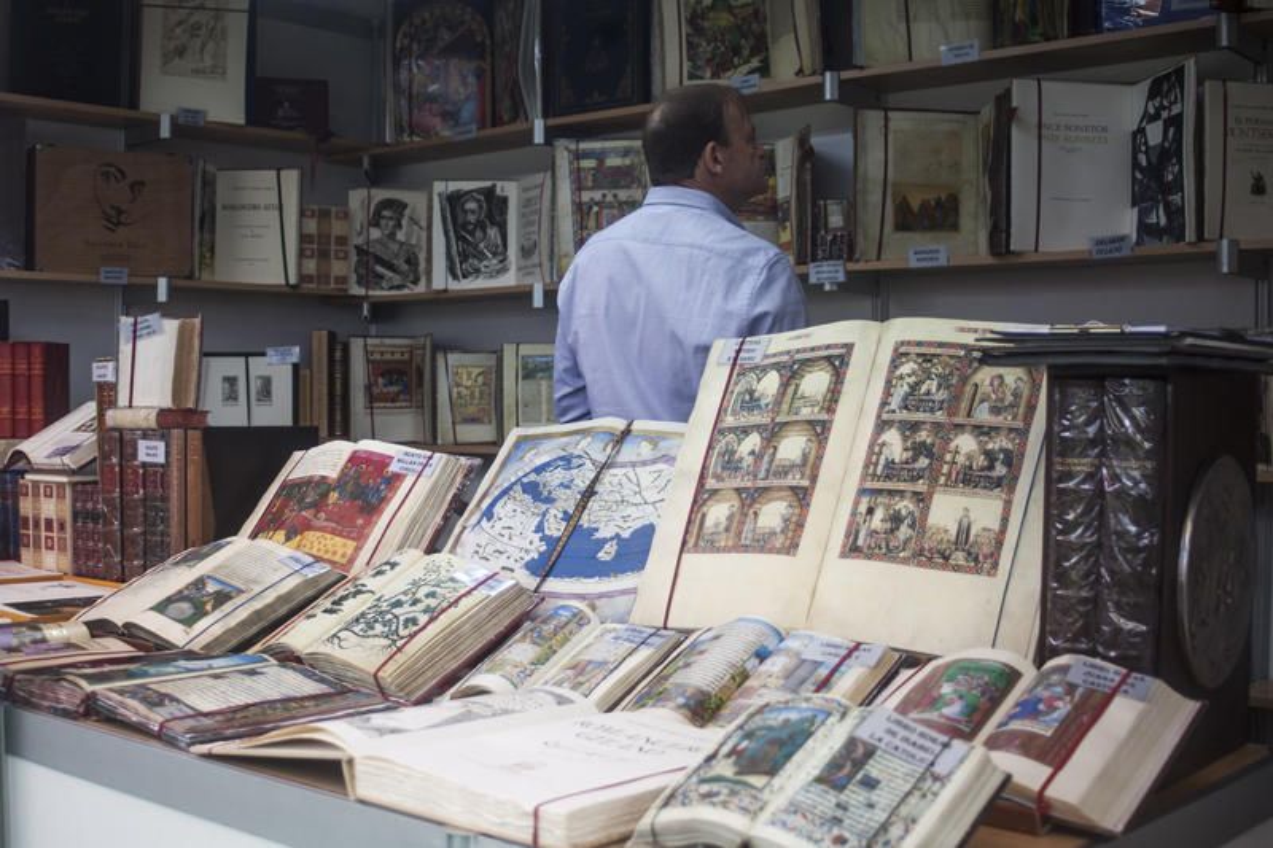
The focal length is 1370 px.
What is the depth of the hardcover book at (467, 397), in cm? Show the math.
Edge pixels: (466, 351), (466, 444)
Real size ≈ 32.4 cm
Apparent size = 444 − 351 = 93 px
Depth = focal length × real size / apparent size = 1370 × 32.4 / 93 = 477.3 cm
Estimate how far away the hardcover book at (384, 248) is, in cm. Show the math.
Edge pixels: (389, 189), (389, 294)
Real size ≈ 38.0 cm
Apparent size = 294 − 189 = 105 px
Depth = focal length × real size / apparent size = 1370 × 38.0 / 105 = 495.8 cm
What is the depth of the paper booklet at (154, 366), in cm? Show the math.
Edge pixels: (157, 313), (157, 408)
Real size ≈ 16.2 cm
Apparent size = 408 − 313 = 95 px
Depth = focal length × real size / apparent size = 1370 × 16.2 / 95 = 233.6 cm
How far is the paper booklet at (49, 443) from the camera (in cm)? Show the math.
Edge pixels: (4, 468), (97, 411)
Real size ≈ 21.5 cm
Apparent size = √((97 − 4)² + (468 − 411)²) = 109 px
Depth = focal length × real size / apparent size = 1370 × 21.5 / 109 = 270.2 cm
